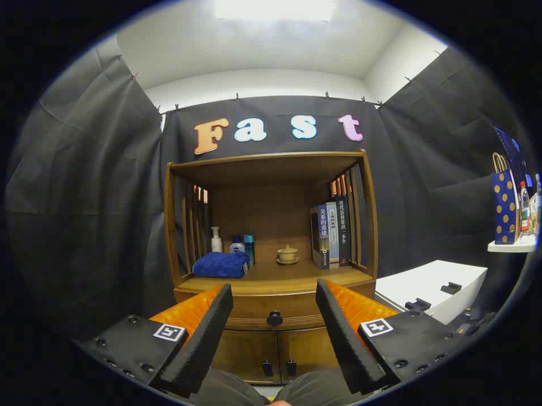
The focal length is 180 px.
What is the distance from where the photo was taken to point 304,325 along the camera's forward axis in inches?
15.74

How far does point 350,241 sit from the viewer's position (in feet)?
2.00

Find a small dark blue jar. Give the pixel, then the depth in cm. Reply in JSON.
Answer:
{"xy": [237, 246], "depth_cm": 76.1}

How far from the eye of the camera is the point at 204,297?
115 millimetres

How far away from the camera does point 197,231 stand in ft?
2.19

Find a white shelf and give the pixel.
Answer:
[513, 246]

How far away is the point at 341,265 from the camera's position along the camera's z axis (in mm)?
599

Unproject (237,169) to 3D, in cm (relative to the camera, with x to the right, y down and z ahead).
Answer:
(-10.9, -12.6, 58.8)

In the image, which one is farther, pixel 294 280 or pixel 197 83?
pixel 197 83

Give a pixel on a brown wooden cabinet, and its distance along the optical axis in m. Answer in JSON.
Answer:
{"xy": [273, 338], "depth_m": 0.402}

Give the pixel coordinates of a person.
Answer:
(237, 389)

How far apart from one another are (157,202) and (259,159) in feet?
3.52

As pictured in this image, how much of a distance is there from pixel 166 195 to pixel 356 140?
148.2 cm

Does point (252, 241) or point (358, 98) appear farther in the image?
point (358, 98)

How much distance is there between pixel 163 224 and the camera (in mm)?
1174

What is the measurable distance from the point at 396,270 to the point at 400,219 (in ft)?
1.57

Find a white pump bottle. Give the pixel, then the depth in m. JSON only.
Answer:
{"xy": [215, 239], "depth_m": 0.771}

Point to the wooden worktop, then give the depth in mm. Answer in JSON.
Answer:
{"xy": [284, 273], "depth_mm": 595}

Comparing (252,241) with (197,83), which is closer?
(252,241)

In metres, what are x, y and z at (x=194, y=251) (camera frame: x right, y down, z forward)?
(-0.275, 0.198, 0.602)

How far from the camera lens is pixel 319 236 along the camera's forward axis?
62.3cm

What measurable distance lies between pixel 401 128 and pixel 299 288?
71.21 inches

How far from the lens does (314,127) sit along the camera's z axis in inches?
54.45
